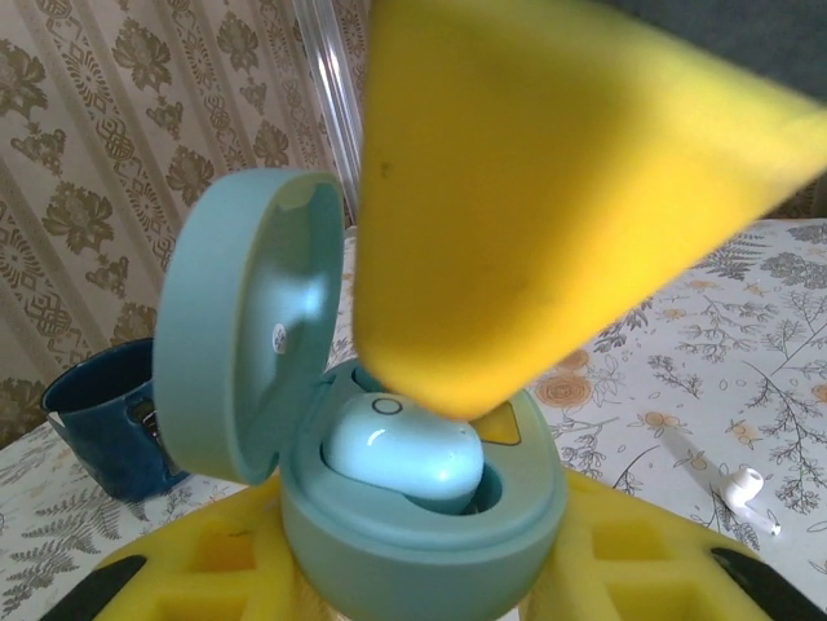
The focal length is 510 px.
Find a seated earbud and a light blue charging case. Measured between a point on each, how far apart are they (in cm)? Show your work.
Seated earbud: at (385, 443), depth ≈ 6.2 cm
Light blue charging case: at (248, 401), depth ≈ 6.6 cm
Offset in the image plane ≈ 1.9 cm
Depth offset = 6.6 - 6.2 = 0.4 cm
Total distance = sqrt(offset in the image plane^2 + depth offset^2) = sqrt(1.9^2 + 0.4^2) = 1.9 cm
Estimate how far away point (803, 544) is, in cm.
23.5
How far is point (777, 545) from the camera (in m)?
0.236
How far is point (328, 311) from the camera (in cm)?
9.8
